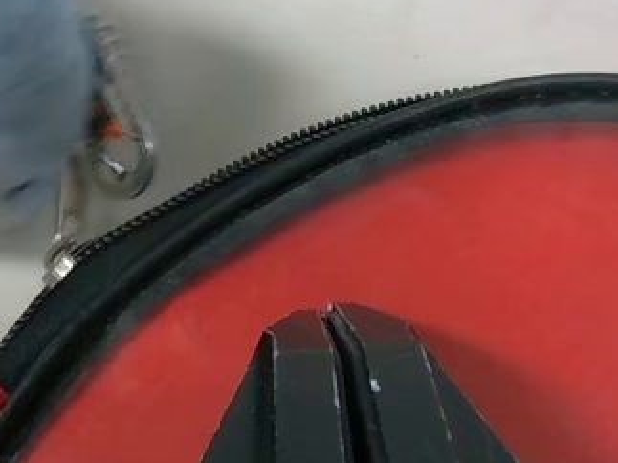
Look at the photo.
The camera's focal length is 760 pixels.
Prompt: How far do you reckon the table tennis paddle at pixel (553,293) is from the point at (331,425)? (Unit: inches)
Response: about 2 in

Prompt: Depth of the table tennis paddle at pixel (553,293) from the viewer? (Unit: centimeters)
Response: about 11 cm

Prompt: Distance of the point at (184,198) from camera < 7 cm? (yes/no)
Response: no

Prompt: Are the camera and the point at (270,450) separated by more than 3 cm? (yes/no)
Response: yes

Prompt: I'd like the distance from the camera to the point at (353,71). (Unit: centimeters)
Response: about 16 cm

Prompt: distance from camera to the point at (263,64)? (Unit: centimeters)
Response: about 16 cm

